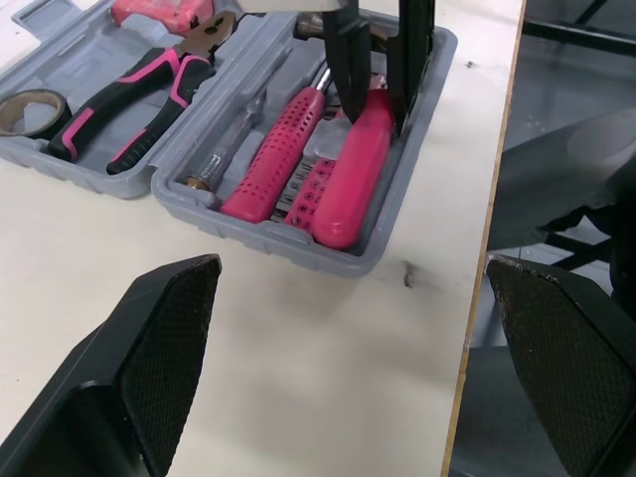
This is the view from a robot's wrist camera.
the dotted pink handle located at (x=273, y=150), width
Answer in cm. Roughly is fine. About 2 centimeters across.
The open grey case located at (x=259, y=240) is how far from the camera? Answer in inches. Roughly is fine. 7 inches from the camera.
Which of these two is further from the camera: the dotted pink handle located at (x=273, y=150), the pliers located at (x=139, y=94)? Probably the pliers.
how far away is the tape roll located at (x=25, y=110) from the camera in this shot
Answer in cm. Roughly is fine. It's 24 centimeters away.
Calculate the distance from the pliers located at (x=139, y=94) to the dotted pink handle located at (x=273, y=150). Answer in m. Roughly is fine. approx 0.10 meters
